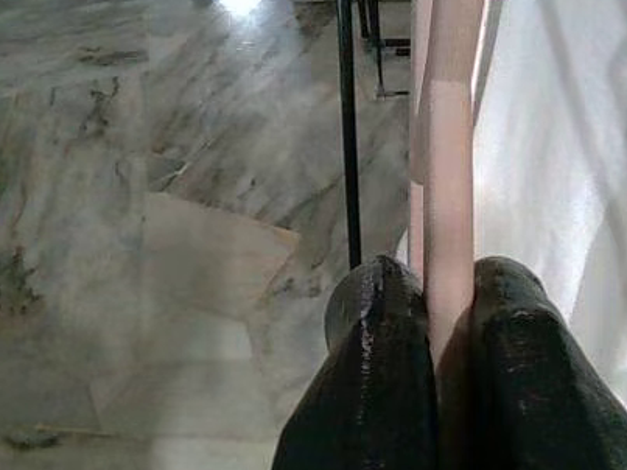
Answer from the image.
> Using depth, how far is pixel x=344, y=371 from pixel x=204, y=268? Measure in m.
They're about 1.009 m apart.
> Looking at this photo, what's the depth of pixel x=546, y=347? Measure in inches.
About 2.6 in from the camera.
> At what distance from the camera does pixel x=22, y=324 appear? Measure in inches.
Looks like 40.3 in.
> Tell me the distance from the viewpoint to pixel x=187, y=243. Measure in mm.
About 1102 mm.
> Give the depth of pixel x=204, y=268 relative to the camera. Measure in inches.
41.7 in.
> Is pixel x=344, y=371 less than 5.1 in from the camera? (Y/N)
Y
